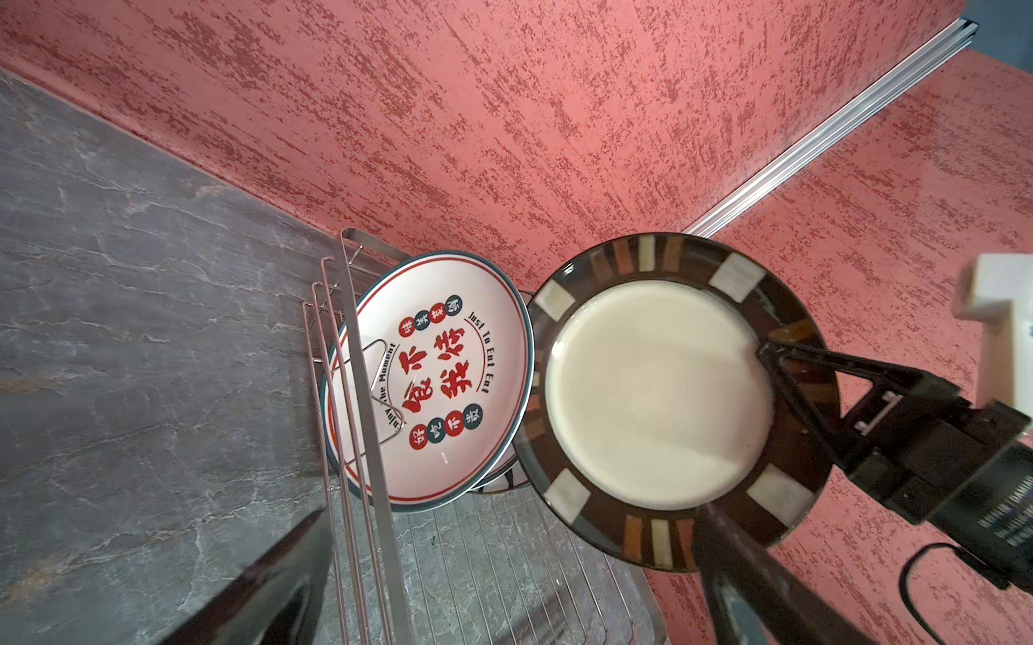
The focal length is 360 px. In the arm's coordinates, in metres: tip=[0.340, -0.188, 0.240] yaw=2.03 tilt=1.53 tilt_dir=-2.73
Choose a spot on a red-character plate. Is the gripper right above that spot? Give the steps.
Red-character plate: at (446, 312)
Going straight down, the gripper lands: below the image
Error right in the image: about 0.013 m
Error up in the image: about 0.229 m
Image right, in the arm's axes = (cos(yaw), sin(yaw)) = (cos(2.03), sin(2.03)) = (-0.443, 0.896)
Image up, in the arm's axes = (-sin(yaw), cos(yaw)) = (-0.896, -0.443)
Move = error right * image right + error up * image up = 0.013 * (-0.443, 0.896) + 0.229 * (-0.896, -0.443) = (-0.211, -0.090) m
Target = tip + move = (0.340, -0.188) + (-0.211, -0.090) = (0.129, -0.278) m
Length of the move = sqrt((-0.211)^2 + (-0.090)^2) = 0.229 m
Lined up (within 0.02 m)? 0.229 >= 0.02, so no
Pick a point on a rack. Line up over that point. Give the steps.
Rack: at (475, 570)
Going straight down, the gripper lands: below the image
Error right in the image: about 0.201 m
Error up in the image: about 0.146 m
Image right, in the arm's axes = (cos(yaw), sin(yaw)) = (cos(2.03), sin(2.03)) = (-0.443, 0.896)
Image up, in the arm's axes = (-sin(yaw), cos(yaw)) = (-0.896, -0.443)
Move = error right * image right + error up * image up = 0.201 * (-0.443, 0.896) + 0.146 * (-0.896, -0.443) = (-0.220, 0.115) m
Target = tip + move = (0.340, -0.188) + (-0.220, 0.115) = (0.120, -0.073) m
Length of the move = sqrt((-0.220)^2 + 0.115^2) = 0.248 m
Lined up before the move (within 0.02 m)? 0.248 >= 0.02, so no
